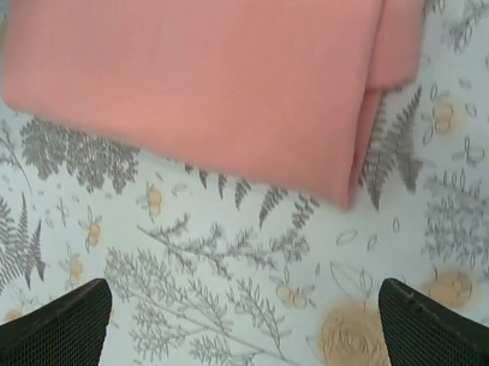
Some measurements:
Seen from the wrist camera, the pink cloth at pixel (x=238, y=55) is offset from the fingertips by 0.4cm to the left.
The remaining forward travel before the fingers are even with the pink cloth at pixel (x=238, y=55) is 13.3cm.
